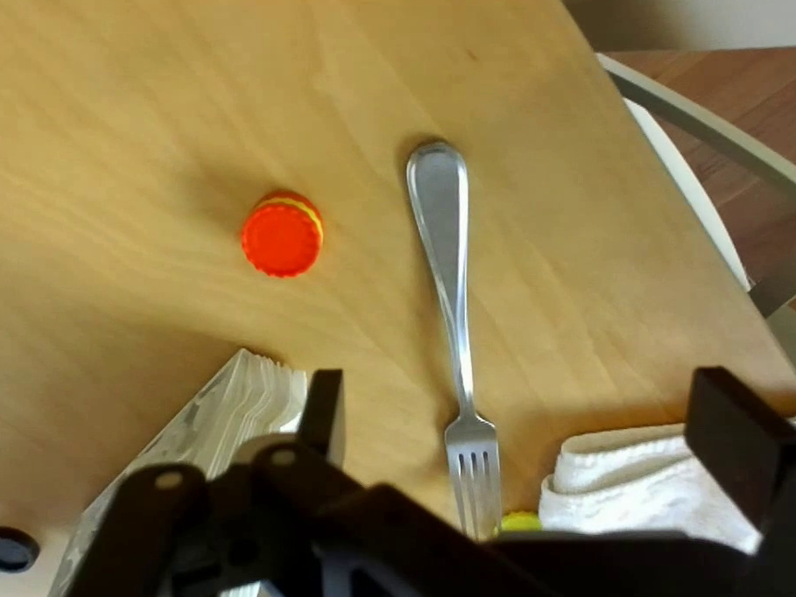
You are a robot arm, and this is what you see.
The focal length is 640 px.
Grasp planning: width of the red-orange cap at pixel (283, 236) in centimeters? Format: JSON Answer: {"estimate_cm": 3.3}
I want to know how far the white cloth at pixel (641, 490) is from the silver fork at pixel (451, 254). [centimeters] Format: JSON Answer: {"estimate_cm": 15.6}
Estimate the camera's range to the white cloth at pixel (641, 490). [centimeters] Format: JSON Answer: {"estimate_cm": 31.9}
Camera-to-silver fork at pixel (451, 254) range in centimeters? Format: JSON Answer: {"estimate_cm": 27.3}
